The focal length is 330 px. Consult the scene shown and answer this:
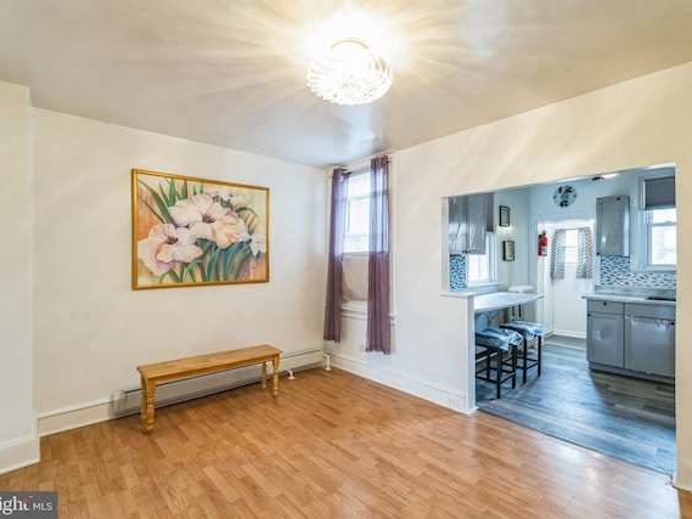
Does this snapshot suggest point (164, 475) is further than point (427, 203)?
No

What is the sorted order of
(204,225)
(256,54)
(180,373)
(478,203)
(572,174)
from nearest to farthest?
(256,54)
(572,174)
(180,373)
(204,225)
(478,203)

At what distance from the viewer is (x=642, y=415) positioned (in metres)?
2.77

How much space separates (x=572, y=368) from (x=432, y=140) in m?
3.34

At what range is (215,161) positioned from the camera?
3.50 m

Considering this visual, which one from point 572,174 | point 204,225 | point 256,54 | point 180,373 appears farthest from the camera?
point 204,225

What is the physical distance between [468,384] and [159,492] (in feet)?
7.82

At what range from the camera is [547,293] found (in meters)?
5.65

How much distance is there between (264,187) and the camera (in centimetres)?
383

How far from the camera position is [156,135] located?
3.15 metres

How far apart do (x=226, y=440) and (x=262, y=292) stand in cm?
164

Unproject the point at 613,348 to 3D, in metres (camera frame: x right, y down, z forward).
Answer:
(3.20, 1.06, 3.76)

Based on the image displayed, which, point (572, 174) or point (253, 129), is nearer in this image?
point (572, 174)

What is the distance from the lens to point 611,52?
1759 millimetres

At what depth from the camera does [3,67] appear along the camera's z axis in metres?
2.11

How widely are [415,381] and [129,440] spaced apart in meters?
2.46

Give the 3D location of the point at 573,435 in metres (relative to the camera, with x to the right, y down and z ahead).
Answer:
(1.77, 1.37, 2.46)

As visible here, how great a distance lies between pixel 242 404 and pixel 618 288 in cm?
486

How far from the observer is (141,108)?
8.63 ft

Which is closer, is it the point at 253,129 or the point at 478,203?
the point at 253,129

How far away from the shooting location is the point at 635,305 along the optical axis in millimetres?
3621

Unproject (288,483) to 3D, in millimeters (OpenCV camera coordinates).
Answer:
(-347, 1384, 2056)

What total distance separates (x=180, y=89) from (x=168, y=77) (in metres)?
0.15
